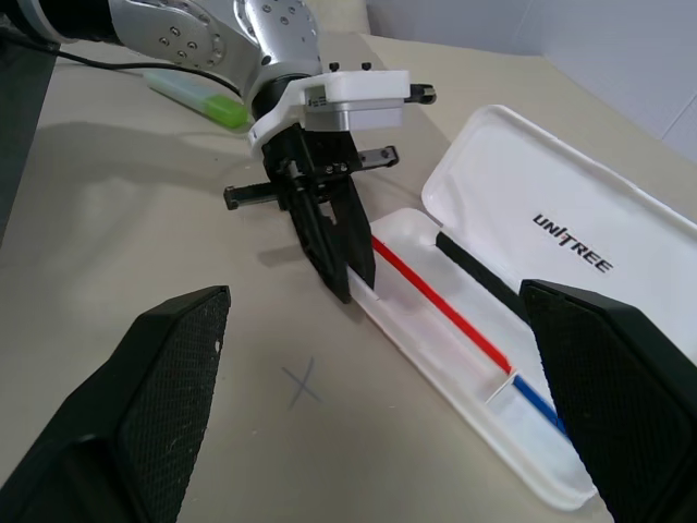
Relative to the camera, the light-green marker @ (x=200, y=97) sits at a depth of 35.1 cm.
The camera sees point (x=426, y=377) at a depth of 23.0 cm.
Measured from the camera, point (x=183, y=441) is 7.4 cm away.
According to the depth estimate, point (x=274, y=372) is 21.6 cm from the camera.
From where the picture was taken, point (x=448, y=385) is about 21.8 cm away.
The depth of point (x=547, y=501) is 19.7 cm.
